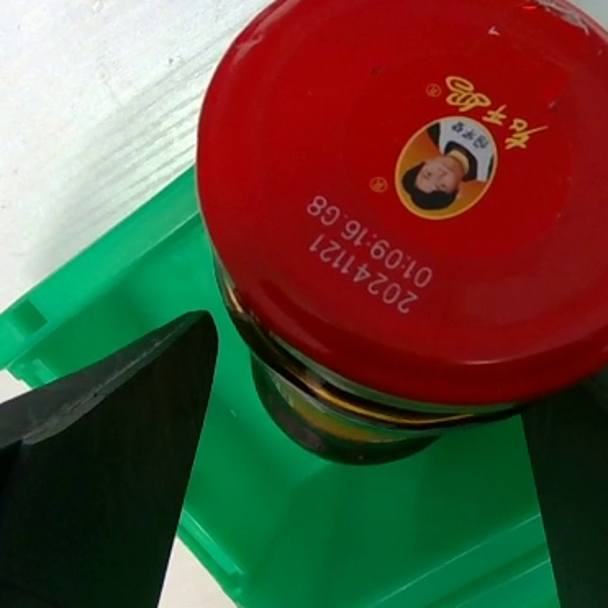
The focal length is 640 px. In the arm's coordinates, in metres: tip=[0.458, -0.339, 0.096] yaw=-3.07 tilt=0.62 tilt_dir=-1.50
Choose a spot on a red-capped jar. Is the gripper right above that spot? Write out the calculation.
Red-capped jar: at (443, 169)
Where the gripper would land: (363, 325)
Error right in the image ≈ 0.013 m
Error up in the image ≈ 0.043 m
Image right, in the arm's axes = (cos(yaw), sin(yaw)) = (cos(-3.07), sin(-3.07)) = (-0.997, -0.072)
Image up, in the arm's axes = (-sin(yaw), cos(yaw)) = (0.072, -0.997)
Move = error right * image right + error up * image up = 0.013 * (-0.997, -0.072) + 0.043 * (0.072, -0.997) = (-0.010, -0.044) m
Target = tip + move = (0.458, -0.339) + (-0.010, -0.044) = (0.448, -0.383) m
Length of the move = sqrt((-0.010)^2 + (-0.044)^2) = 0.045 m
Lined up (within 0.02 m)? 0.045 >= 0.02, so no
